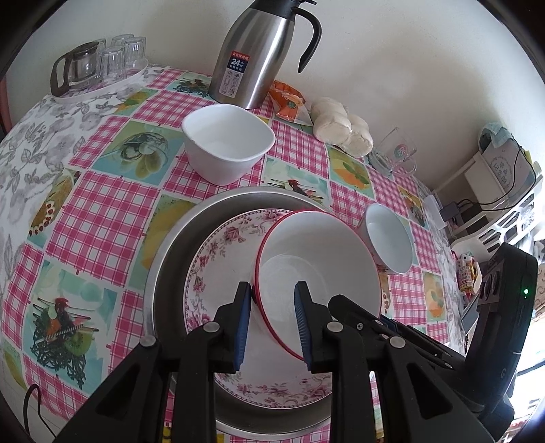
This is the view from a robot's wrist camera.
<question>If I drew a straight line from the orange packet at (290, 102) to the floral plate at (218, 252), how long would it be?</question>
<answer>0.358m</answer>
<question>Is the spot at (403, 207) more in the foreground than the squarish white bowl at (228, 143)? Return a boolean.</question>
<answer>False</answer>
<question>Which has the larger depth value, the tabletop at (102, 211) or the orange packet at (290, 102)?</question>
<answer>The more distant is the orange packet.</answer>
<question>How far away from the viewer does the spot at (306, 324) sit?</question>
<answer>0.085m from the camera.</answer>
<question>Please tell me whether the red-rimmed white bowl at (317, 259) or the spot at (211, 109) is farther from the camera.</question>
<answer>The spot at (211, 109) is the more distant one.</answer>
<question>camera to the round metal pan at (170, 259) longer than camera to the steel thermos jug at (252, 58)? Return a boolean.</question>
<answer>False</answer>
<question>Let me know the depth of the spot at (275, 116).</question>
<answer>0.399m.</answer>
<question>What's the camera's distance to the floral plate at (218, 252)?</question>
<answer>Around 0.172m.</answer>
